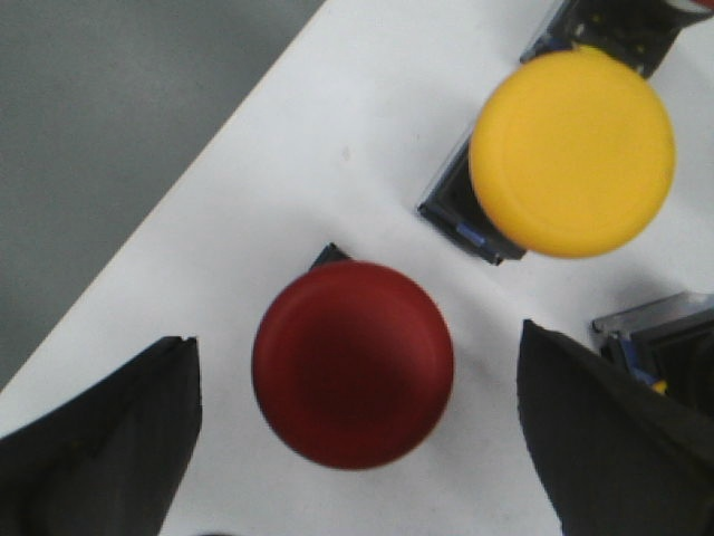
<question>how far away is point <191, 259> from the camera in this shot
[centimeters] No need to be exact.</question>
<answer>18 cm</answer>
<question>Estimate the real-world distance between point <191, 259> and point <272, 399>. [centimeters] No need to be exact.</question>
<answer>9 cm</answer>
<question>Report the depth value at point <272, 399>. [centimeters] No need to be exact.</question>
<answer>10 cm</answer>
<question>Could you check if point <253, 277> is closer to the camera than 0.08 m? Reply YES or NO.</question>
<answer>NO</answer>
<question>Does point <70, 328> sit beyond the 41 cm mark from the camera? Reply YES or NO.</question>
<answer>NO</answer>
